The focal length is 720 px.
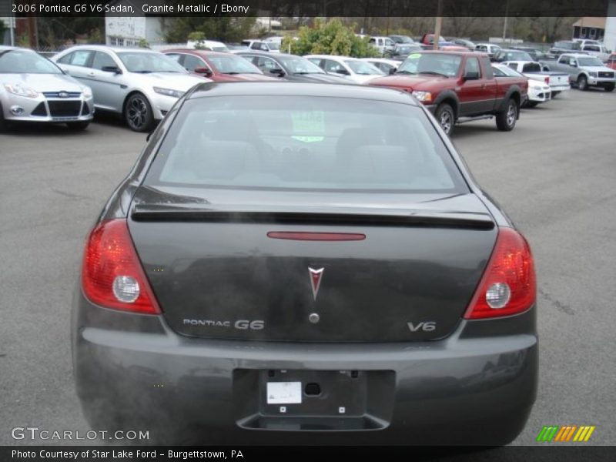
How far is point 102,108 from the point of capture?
14273mm

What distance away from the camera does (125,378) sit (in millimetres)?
2496

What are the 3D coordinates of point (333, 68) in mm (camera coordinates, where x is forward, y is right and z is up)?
(21828, 780, 4901)

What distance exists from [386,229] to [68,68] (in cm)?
1382

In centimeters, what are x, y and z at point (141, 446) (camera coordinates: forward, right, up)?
(265, -61, -79)

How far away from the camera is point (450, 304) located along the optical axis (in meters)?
2.60

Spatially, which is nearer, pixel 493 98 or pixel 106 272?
pixel 106 272

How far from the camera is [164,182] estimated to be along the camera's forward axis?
3.05 meters

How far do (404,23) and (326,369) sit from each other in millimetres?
77564

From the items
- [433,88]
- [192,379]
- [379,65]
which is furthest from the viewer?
[379,65]

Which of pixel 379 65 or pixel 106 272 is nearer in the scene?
pixel 106 272

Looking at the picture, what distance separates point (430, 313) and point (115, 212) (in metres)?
1.26

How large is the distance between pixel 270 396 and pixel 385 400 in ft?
1.31

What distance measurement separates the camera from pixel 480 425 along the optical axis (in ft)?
8.50

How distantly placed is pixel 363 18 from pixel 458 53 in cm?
5826

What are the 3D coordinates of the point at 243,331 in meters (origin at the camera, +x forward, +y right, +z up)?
(2.53, -0.23, -0.35)

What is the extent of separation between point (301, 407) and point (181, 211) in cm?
82

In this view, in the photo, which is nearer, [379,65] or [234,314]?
[234,314]

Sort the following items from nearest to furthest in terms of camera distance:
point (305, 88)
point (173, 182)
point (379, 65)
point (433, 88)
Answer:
point (173, 182), point (305, 88), point (433, 88), point (379, 65)

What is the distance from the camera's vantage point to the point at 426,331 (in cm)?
258

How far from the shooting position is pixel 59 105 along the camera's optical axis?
12.3m

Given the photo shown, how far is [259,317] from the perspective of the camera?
2.53m

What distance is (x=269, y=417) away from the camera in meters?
2.50
